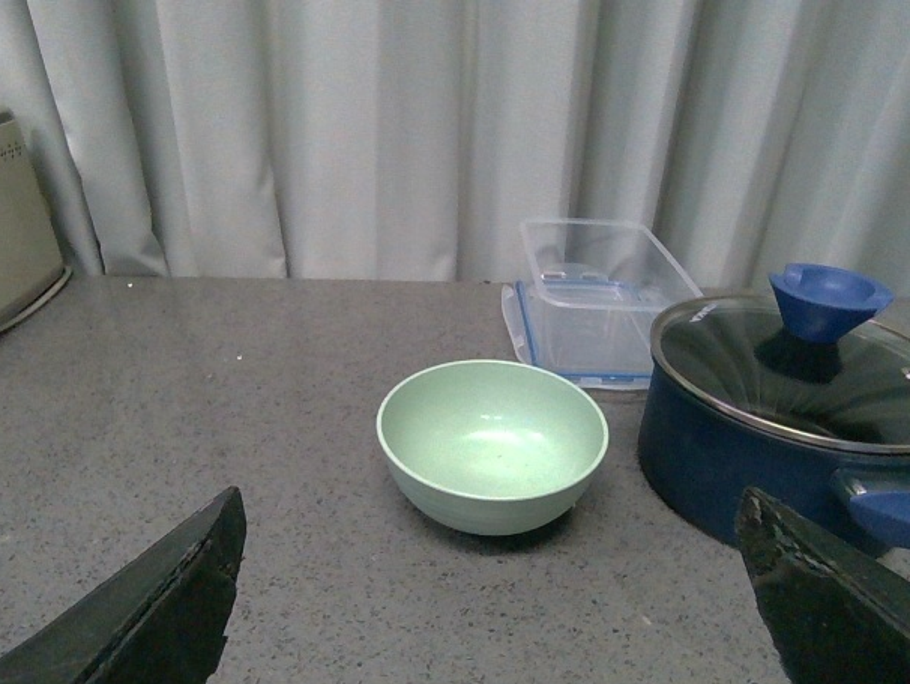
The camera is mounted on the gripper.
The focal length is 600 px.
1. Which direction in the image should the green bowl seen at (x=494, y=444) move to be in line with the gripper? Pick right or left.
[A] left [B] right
A
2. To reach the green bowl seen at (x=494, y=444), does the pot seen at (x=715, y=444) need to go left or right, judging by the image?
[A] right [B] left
B
